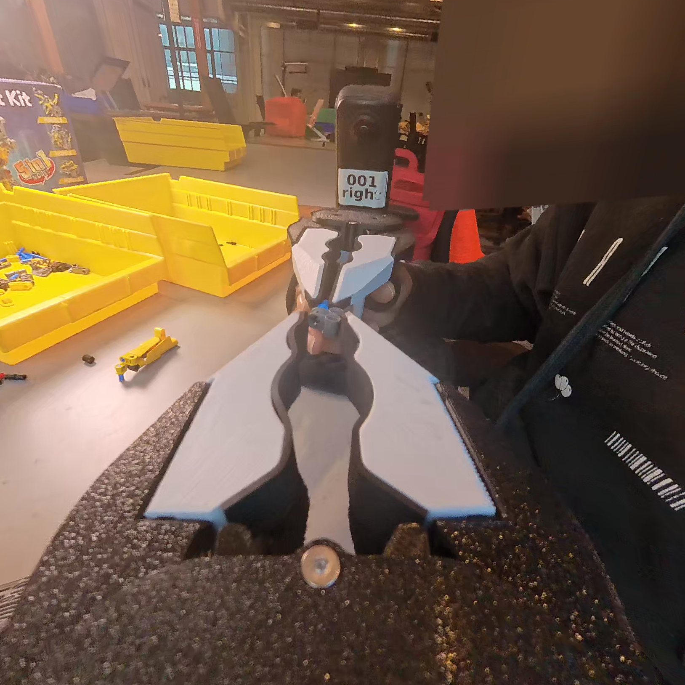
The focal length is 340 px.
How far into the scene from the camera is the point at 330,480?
0.249 metres

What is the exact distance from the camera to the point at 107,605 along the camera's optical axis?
4.6 centimetres

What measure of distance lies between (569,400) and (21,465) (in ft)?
1.276

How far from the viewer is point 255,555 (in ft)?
0.188

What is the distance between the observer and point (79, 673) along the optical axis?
0.039m

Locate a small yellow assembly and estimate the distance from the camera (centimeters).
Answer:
(145, 351), 32.3 centimeters

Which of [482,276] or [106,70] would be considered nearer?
[482,276]

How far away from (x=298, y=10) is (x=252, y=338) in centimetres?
639.5

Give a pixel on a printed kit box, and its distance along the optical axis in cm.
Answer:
(0, 135), 49.2 cm

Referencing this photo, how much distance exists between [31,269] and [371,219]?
51.8cm

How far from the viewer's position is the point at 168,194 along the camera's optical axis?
643mm

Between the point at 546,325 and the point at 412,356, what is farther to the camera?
the point at 412,356

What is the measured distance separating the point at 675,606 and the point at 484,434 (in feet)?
0.514

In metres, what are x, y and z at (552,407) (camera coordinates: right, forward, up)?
(0.149, 0.244, -0.047)

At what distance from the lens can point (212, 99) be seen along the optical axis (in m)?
2.663

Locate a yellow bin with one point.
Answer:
[57,327]

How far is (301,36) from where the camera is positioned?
4.911m

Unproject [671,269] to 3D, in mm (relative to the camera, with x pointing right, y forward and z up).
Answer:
(183, 197, 40)

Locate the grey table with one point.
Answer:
(35,450)

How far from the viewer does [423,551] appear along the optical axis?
0.187 ft

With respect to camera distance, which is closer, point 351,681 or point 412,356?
point 351,681
